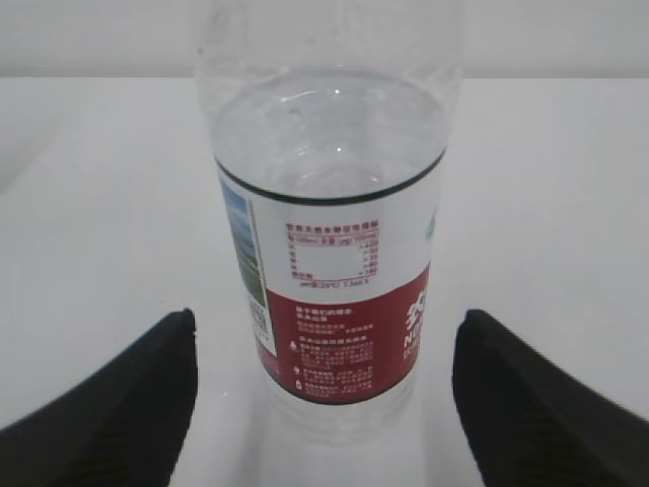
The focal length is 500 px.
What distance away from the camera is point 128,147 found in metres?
0.354

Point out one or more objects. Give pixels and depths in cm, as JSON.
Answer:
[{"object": "bottle", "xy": [340, 255], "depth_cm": 12.5}]

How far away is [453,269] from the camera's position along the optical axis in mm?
260

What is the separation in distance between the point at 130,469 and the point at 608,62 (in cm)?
45.1

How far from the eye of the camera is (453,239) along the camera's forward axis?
0.277m

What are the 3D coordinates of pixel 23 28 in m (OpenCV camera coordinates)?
(-0.254, -0.165, 0.419)

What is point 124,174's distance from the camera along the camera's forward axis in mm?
332

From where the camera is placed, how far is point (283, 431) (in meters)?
0.200

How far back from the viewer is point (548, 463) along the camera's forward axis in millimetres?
77

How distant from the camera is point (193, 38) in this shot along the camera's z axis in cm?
41.5

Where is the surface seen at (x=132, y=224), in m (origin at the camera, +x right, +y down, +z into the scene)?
(-0.115, 0.000, 0.294)

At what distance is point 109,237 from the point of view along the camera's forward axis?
0.287m

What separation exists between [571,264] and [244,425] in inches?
7.12

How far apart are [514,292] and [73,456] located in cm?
22.2

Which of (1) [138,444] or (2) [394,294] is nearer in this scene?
(1) [138,444]

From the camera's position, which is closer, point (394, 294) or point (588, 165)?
point (394, 294)

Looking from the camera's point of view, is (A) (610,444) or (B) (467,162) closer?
(A) (610,444)

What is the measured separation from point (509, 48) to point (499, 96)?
4.8 centimetres
